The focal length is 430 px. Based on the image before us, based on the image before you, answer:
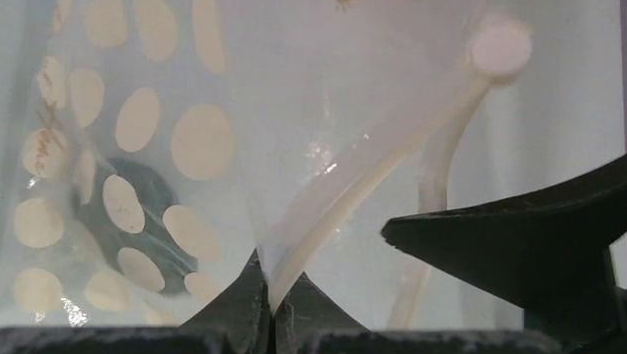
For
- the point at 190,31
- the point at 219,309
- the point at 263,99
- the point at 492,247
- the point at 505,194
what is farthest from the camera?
the point at 505,194

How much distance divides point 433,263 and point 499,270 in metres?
0.03

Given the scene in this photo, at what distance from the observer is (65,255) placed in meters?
0.26

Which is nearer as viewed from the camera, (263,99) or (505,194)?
(263,99)

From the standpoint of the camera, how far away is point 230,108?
31.7 centimetres

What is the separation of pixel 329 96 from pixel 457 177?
0.17 m

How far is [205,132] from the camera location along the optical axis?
0.31 m

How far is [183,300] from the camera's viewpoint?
30.3 centimetres

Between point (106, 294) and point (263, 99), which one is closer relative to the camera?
point (106, 294)

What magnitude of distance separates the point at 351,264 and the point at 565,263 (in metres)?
0.21

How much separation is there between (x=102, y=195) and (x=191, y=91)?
95 mm

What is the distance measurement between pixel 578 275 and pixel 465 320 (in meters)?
0.29

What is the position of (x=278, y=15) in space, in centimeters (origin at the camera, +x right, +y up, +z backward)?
(-2.8, 12.4, -33.4)

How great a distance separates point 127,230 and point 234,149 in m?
0.10

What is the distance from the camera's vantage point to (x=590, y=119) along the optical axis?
21.54 inches

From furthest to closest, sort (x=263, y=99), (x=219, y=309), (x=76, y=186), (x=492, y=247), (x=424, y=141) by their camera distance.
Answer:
(x=424, y=141) > (x=263, y=99) > (x=76, y=186) > (x=492, y=247) > (x=219, y=309)

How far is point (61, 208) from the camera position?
0.26m

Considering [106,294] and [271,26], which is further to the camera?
[271,26]

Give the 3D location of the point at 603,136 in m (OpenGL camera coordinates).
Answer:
(0.359, 0.050, -0.563)

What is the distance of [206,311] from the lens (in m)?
0.09

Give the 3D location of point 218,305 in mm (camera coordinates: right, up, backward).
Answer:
(-21, -28, -90)

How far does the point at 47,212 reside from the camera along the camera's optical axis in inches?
10.15

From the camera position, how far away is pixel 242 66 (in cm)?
32.1
